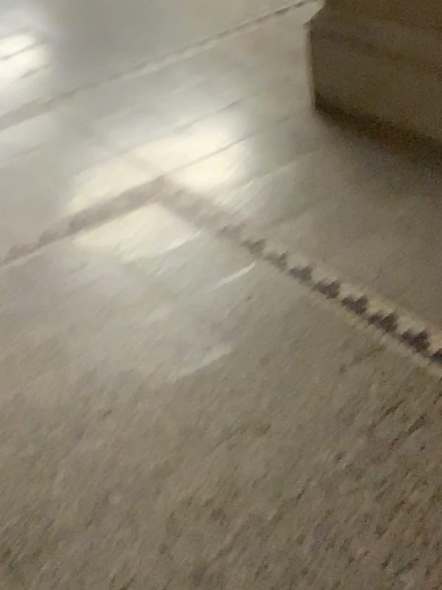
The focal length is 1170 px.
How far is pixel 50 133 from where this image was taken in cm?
313

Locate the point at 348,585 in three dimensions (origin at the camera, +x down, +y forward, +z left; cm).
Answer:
(41, 176, -18)

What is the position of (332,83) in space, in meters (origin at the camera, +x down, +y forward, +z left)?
(-0.55, 3.04, -0.29)

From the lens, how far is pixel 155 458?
6.64ft

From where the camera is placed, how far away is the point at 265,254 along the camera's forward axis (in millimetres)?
2518

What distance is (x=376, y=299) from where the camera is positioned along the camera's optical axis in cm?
234

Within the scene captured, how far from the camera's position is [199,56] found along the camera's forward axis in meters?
3.47

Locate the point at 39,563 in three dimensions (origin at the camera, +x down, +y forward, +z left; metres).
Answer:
(0.41, 1.86, 0.28)

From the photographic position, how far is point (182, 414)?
2.11m

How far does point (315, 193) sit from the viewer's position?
2.71 m

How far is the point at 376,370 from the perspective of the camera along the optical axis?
2157mm

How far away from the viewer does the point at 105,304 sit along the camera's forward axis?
243cm
